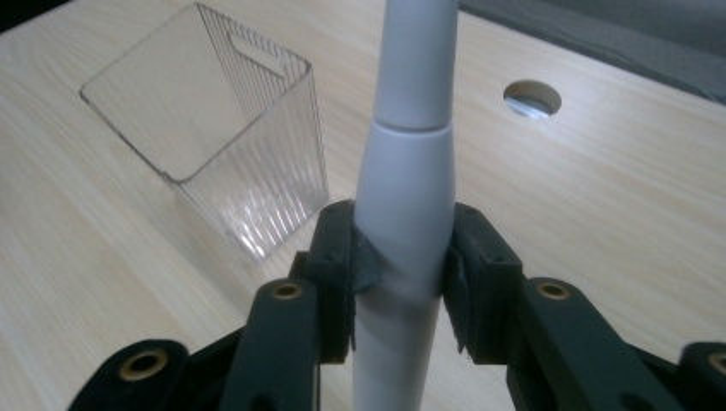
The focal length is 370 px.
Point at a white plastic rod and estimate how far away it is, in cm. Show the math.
Location: (404, 201)
Edges: (357, 204), (452, 206)
Span in pixels = √((452 - 357)² + (206 - 204)²) = 95 px
True span ≈ 2.2 cm
Distance = focal length × true span / span in pixels = 370 × 2.2 / 95 = 8.6 cm
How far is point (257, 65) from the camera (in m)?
0.231
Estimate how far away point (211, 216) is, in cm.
19.4
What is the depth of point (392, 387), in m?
0.121
